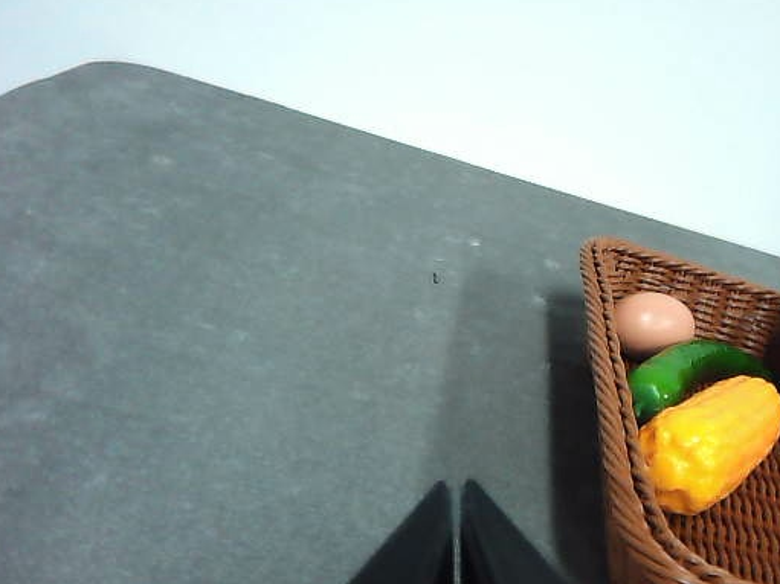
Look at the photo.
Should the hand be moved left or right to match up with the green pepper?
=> right
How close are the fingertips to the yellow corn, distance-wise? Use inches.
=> 7.9 inches
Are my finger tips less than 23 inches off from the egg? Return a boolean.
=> true
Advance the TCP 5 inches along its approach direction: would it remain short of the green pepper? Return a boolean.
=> true
